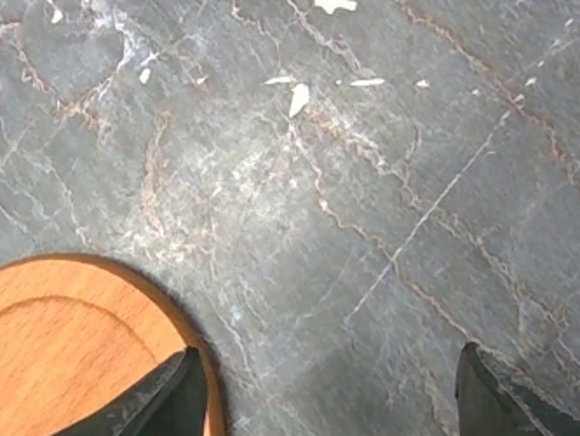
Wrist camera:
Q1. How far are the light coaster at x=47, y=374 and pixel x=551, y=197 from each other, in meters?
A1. They're about 0.134 m apart.

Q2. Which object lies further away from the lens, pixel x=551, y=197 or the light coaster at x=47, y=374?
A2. The light coaster at x=47, y=374, by depth.

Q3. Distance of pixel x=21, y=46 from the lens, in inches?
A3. About 8.4 in.

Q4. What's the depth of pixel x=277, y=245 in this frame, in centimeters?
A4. 18.8 cm, roughly.

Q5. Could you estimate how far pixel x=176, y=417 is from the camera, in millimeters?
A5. 119 mm or so.

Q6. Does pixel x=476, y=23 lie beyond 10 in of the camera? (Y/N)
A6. N

